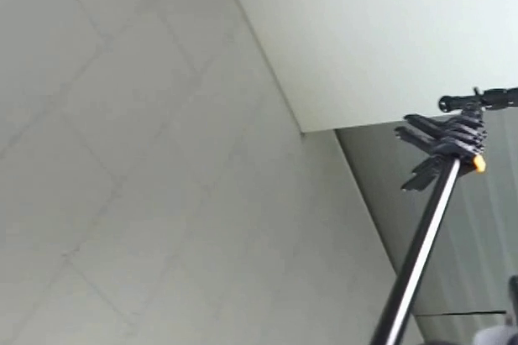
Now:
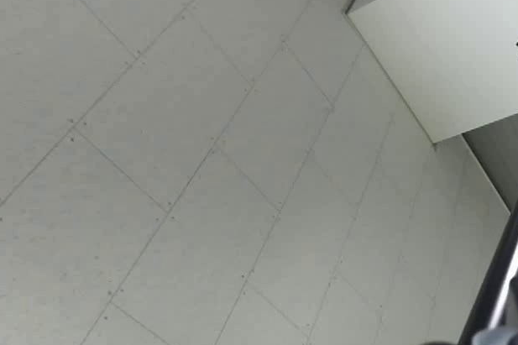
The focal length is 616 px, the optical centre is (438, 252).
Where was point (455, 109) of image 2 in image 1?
[332, 102]
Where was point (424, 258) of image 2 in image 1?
[273, 251]
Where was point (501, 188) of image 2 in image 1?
[364, 187]
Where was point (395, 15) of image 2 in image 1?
out of view
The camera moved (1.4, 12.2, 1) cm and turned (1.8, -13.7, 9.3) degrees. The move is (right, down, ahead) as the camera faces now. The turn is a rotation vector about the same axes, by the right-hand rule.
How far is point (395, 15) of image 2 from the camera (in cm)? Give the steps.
Same point in image 1: out of view, so can't triangulate
Depth by eye ≈ 269.7 cm
